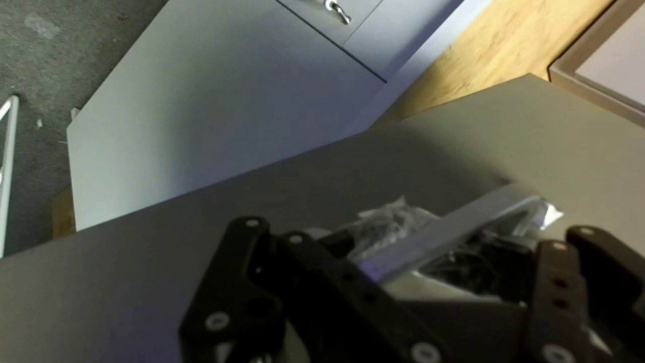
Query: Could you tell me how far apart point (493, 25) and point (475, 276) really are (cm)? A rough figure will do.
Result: 33
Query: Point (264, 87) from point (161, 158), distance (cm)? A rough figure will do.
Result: 21
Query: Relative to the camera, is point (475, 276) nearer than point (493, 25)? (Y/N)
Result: Y
